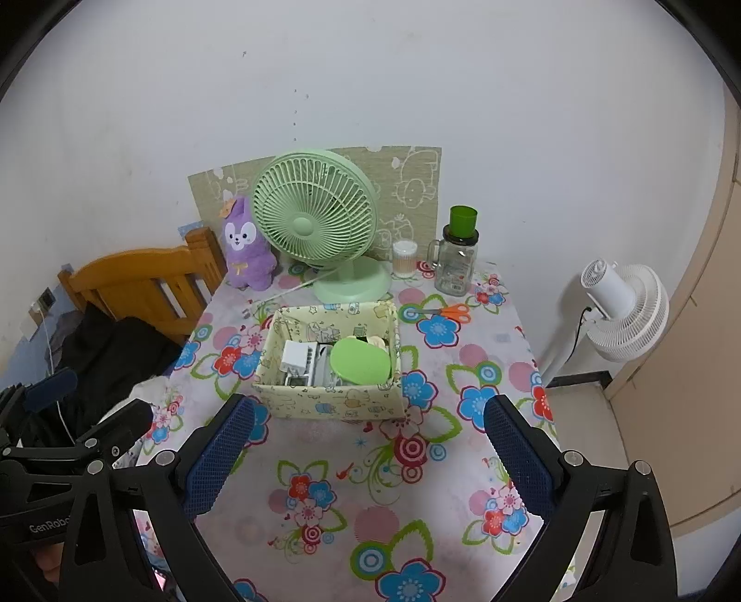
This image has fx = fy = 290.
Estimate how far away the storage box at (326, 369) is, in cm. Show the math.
True span: about 17.5 cm
Edges: (323, 305), (330, 418)
Span in pixels = sqrt((330 - 323)^2 + (418 - 305)^2) = 113 px
Distance from the camera = focal length * true span / span in pixels = 290 * 17.5 / 113 = 44.9 cm
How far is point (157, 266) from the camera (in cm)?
67.2
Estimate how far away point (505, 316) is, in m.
0.54
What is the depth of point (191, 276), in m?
0.73
